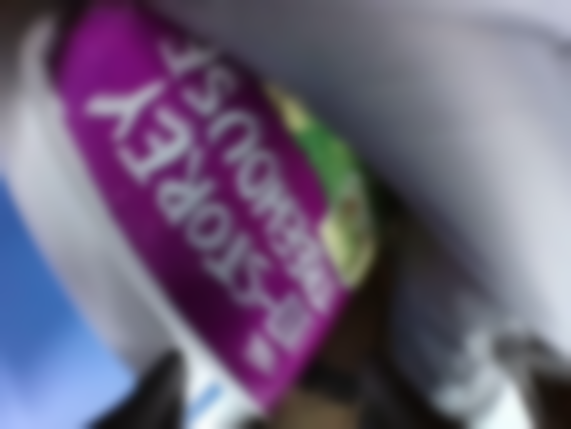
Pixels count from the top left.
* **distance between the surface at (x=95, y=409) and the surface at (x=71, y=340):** 1.7 in
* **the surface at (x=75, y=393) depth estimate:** 4.4 in
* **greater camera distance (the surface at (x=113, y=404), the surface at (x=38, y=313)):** the surface at (x=113, y=404)
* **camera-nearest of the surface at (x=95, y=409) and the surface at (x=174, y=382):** the surface at (x=174, y=382)
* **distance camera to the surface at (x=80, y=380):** 4.5 in
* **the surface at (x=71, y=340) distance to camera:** 4.5 in
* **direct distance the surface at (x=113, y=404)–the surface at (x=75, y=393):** 0.9 in
